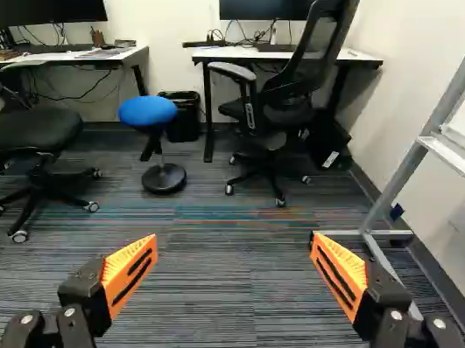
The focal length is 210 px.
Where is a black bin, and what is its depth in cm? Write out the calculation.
Pixel: (183, 128)
Opposite edges: (178, 91), (181, 141)
Apparent size = sqrt((181 - 178)**2 + (141 - 91)**2) = 50 px
True size ~ 44.7 cm
Depth = focal length * true size / apparent size = 210 * 44.7 / 50 = 187.7 cm
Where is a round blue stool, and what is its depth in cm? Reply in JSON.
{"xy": [148, 114], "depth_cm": 107.4}
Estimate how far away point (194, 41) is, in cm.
161.6
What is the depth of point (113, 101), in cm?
199.5
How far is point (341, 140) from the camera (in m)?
1.642
